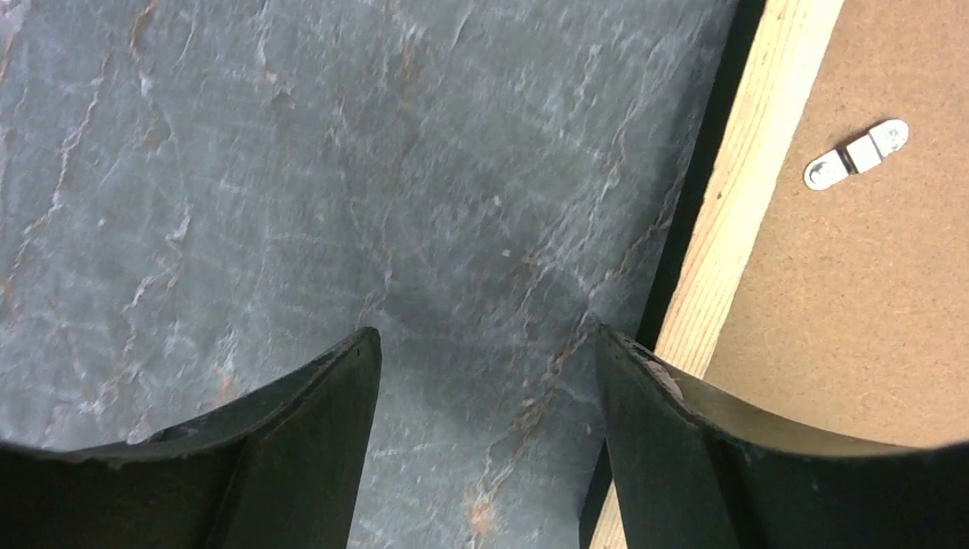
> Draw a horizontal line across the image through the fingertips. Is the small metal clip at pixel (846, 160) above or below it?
Above.
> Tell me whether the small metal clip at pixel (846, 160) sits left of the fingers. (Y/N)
N.
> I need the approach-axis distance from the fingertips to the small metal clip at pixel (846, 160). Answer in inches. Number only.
0.9
